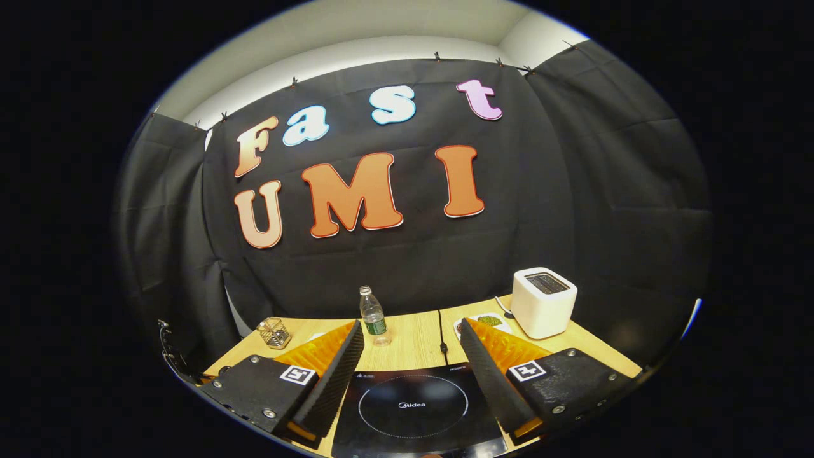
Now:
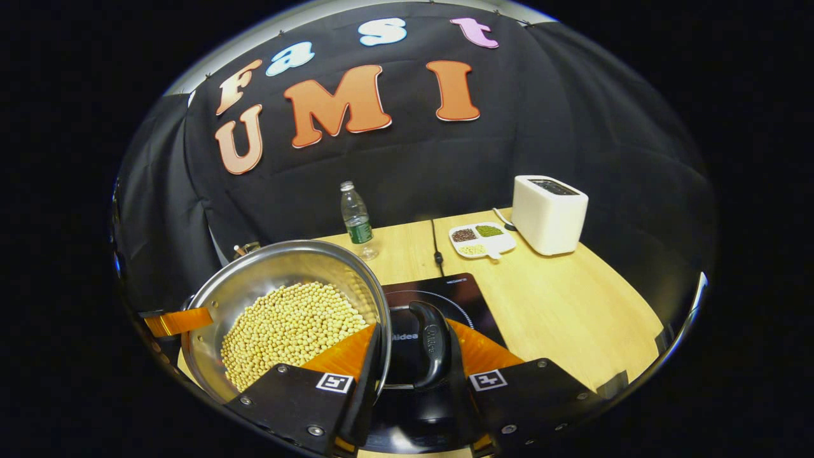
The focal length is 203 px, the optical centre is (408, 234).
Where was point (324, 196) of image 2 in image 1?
[340, 284]
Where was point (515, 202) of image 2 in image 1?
[514, 293]
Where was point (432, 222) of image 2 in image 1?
[439, 313]
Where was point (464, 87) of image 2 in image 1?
[470, 177]
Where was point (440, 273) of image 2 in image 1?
[444, 361]
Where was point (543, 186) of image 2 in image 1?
[538, 282]
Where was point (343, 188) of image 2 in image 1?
[362, 292]
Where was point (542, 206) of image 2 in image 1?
[535, 304]
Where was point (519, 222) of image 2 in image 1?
[516, 311]
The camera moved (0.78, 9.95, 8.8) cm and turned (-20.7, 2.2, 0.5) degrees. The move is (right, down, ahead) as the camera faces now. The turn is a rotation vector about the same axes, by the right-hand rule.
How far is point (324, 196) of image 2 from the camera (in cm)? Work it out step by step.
Same point in image 1: (340, 284)
Lens distortion: too large to triangulate
Estimated depth ≈ 67.4 cm
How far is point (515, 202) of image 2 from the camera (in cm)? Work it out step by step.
Same point in image 1: (514, 293)
Lens distortion: too large to triangulate
Estimated depth ≈ 48.9 cm
